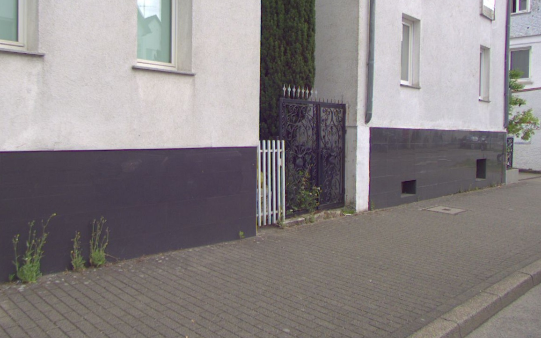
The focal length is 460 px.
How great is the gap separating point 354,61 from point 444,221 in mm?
2943

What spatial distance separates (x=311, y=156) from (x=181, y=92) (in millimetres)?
3210

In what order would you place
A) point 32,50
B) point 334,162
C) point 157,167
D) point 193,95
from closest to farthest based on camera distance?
point 32,50, point 157,167, point 193,95, point 334,162

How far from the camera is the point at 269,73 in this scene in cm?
754

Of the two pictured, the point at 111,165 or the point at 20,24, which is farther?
the point at 111,165

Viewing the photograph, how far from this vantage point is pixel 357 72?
27.6ft

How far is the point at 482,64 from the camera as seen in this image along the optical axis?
13114 mm

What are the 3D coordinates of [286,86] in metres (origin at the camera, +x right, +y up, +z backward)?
(0.23, 1.20, -7.07)

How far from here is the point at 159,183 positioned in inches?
195

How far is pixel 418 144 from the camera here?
1023cm

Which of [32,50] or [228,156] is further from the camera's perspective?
[228,156]

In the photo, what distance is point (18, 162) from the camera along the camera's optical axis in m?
3.80

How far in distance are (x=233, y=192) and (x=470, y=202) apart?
6.43 m

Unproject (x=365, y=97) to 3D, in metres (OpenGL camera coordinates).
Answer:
(1.67, 1.24, -8.61)

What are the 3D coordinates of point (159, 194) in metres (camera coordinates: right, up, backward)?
(-1.22, -0.27, -4.99)

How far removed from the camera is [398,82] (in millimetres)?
9494

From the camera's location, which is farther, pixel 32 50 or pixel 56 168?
pixel 56 168

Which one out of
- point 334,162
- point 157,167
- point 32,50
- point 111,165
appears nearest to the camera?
point 32,50

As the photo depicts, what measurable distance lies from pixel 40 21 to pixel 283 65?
4.29 m

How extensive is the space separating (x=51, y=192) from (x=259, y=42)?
4.41 m

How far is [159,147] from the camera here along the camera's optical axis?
497 cm

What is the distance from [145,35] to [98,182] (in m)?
1.77

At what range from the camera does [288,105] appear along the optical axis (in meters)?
7.54
